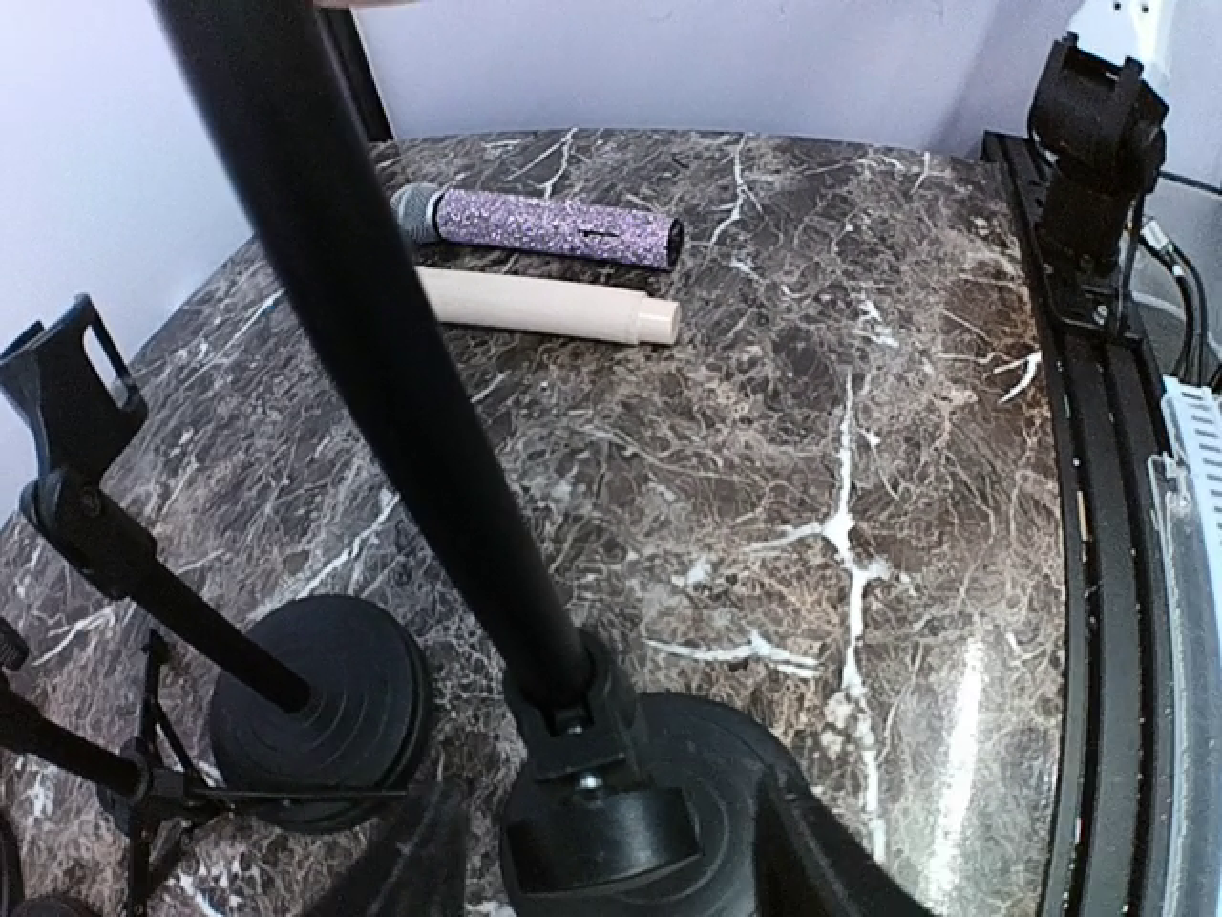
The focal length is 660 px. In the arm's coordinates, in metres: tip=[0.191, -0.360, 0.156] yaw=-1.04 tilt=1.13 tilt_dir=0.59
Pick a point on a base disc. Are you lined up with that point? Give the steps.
Base disc: pixel (358, 736)
Where the gripper would land if it went straight down: (611, 808)
Gap right in the picture ≈ -0.118 m
Gap up in the picture ≈ 0.050 m
Picture right, in the arm's axes = (cos(yaw), sin(yaw)) = (cos(-1.04), sin(-1.04)) = (0.506, -0.862)
Picture up, in the arm's axes = (-sin(yaw), cos(yaw)) = (0.862, 0.506)
Move = gap right × picture right + gap up × picture up = -0.118 × (0.506, -0.862) + 0.050 × (0.862, 0.506) = (-0.017, 0.127) m
Goal = tip + move = (0.191, -0.360) + (-0.017, 0.127) = (0.174, -0.233) m
Length of the move = √((-0.017)² + 0.127²) = 0.128 m
Lined up (within 0.02 m)? 0.128 ≥ 0.02, so no
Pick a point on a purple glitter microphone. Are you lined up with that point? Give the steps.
Purple glitter microphone: pixel (472, 218)
Where the gripper would land if it went straight down: (611, 808)
Gap right in the picture ≈ -0.108 m
Gap up in the picture ≈ 0.405 m
Picture right, in the arm's axes = (cos(yaw), sin(yaw)) = (cos(-1.04), sin(-1.04)) = (0.506, -0.862)
Picture up, in the arm's axes = (-sin(yaw), cos(yaw)) = (0.862, 0.506)
Move = gap right × picture right + gap up × picture up = -0.108 × (0.506, -0.862) + 0.405 × (0.862, 0.506) = (0.294, 0.298) m
Goal = tip + move = (0.191, -0.360) + (0.294, 0.298) = (0.485, -0.062) m
Length of the move = √(0.294² + 0.298²) = 0.419 m
Lined up (within 0.02 m)? 0.419 ≥ 0.02, so no
